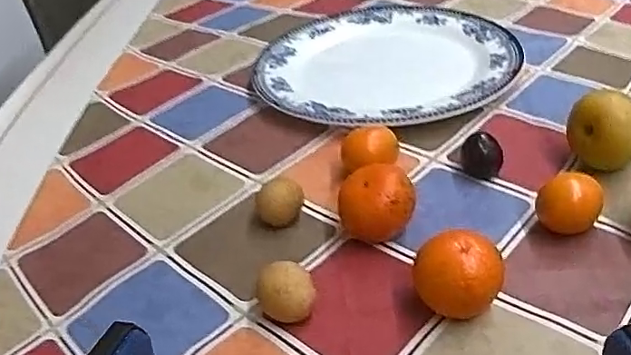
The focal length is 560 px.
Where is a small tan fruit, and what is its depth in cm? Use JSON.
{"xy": [285, 285], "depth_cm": 24.1}
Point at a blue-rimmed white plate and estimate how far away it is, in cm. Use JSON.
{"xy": [375, 64], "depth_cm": 45.8}
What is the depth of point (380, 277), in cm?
27.1
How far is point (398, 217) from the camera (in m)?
0.274
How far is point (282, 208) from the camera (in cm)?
29.6
